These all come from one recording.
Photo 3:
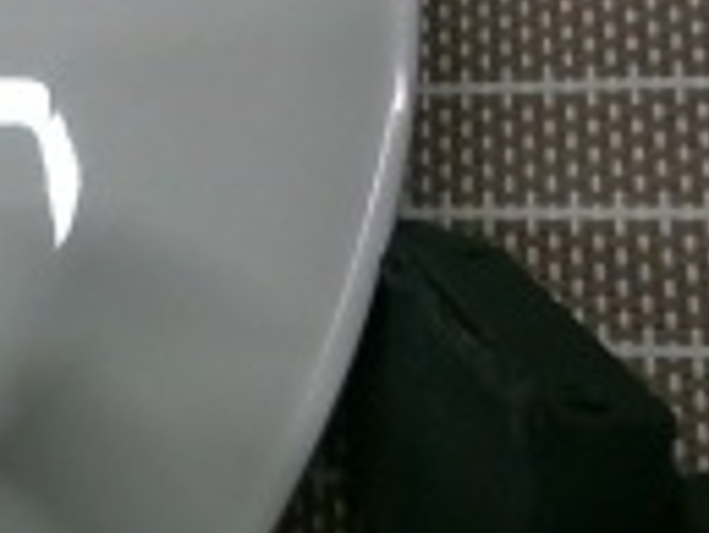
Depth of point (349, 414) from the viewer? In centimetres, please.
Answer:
9.4 centimeters
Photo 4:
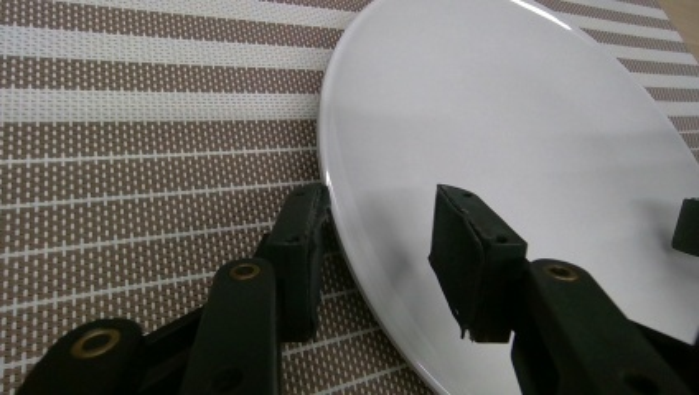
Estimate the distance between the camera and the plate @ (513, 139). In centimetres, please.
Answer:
16.4 centimeters
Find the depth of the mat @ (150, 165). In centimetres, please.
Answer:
10.6 centimeters
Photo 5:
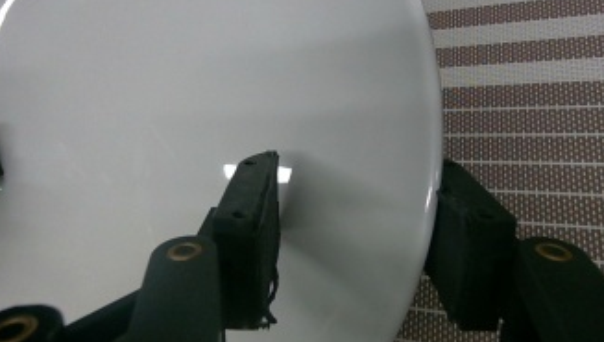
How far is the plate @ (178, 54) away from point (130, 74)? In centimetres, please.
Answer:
2.4 centimeters
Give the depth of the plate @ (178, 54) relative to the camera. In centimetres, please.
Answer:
12.3 centimeters
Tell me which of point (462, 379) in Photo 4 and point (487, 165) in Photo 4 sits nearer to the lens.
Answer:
point (462, 379) in Photo 4
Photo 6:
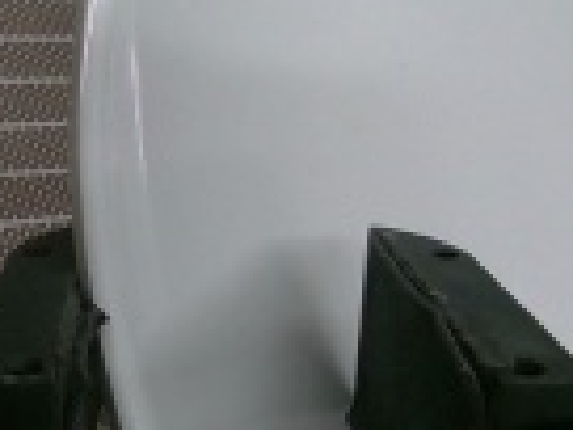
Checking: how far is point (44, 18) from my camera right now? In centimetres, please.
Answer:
23.5 centimeters
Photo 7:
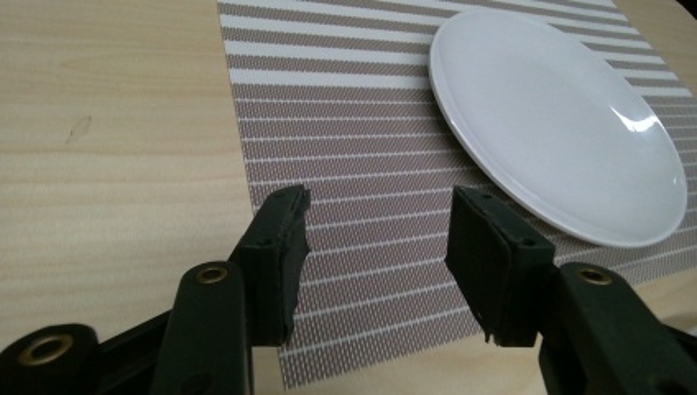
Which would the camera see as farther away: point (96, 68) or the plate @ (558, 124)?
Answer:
the plate @ (558, 124)
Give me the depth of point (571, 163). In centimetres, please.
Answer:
24.9 centimeters
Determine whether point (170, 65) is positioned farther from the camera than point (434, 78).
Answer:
no
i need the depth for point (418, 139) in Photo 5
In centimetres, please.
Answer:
8.3 centimeters
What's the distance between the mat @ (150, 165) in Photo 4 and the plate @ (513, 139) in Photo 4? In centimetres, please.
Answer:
14.8 centimeters
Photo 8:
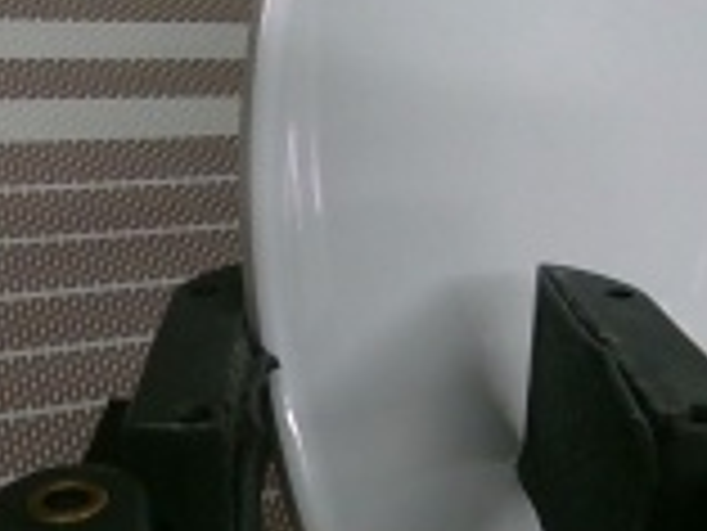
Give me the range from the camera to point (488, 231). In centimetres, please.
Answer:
10.6 centimeters
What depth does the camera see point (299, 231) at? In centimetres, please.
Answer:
9.4 centimeters
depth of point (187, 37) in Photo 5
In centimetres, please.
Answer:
12.0 centimeters
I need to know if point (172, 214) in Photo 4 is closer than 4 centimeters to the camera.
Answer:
no
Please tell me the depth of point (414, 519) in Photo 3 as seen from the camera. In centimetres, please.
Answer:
8.7 centimeters
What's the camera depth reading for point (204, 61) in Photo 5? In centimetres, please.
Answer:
11.7 centimeters
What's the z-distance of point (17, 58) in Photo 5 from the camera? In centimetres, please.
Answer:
16.3 centimeters
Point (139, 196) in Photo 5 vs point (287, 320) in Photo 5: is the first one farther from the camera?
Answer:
yes
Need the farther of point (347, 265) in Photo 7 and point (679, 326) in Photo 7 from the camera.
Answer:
point (679, 326) in Photo 7
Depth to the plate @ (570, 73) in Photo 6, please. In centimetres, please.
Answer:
14.8 centimeters
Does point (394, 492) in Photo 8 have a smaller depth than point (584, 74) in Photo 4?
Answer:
yes
